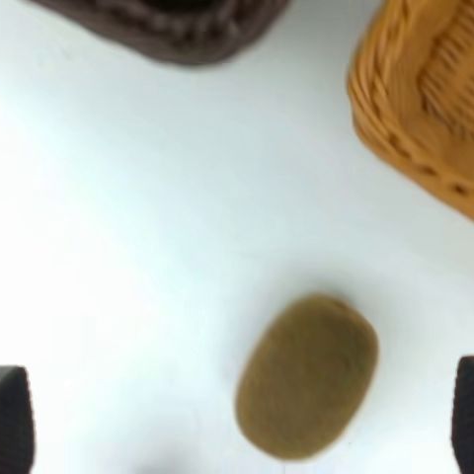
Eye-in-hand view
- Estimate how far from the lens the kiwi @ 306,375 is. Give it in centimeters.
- 28 centimeters
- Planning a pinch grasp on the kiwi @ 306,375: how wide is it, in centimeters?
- 6 centimeters
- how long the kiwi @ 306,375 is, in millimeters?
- 81 millimeters
